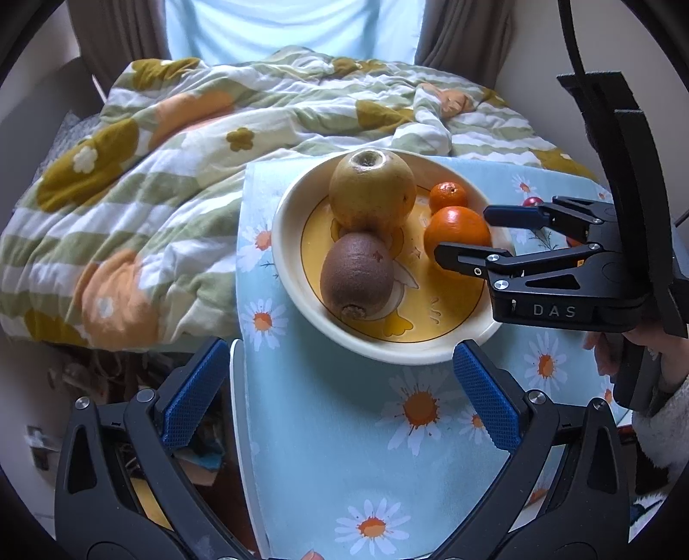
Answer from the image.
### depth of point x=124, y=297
Its depth is about 36.7 cm.

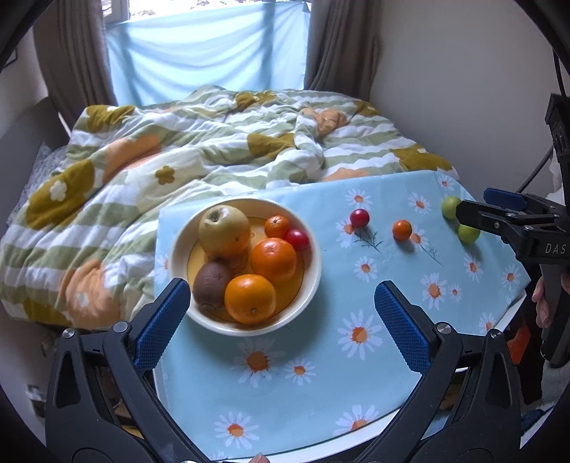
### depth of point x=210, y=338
Its depth is about 23.1 cm.

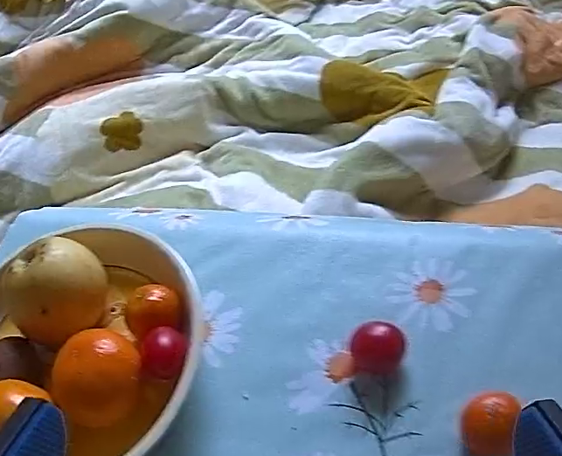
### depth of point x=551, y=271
Its depth is about 32.6 cm.

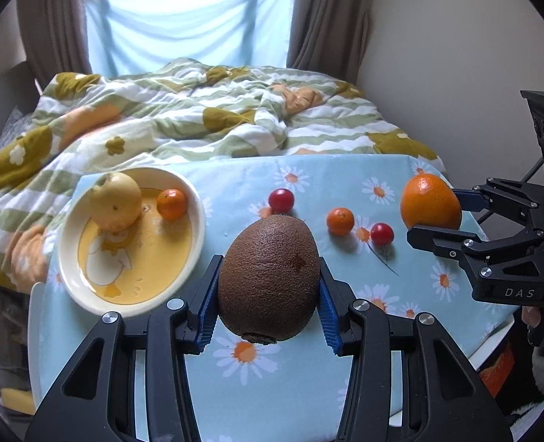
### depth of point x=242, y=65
Its depth is about 121.8 cm.

